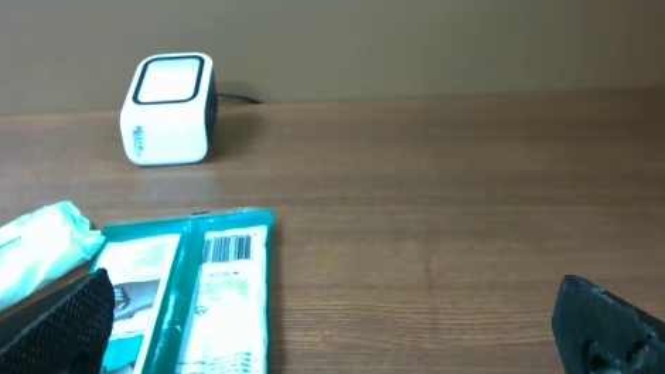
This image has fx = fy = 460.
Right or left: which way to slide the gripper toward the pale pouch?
left

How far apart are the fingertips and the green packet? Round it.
27 cm

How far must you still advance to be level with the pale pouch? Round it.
18 cm

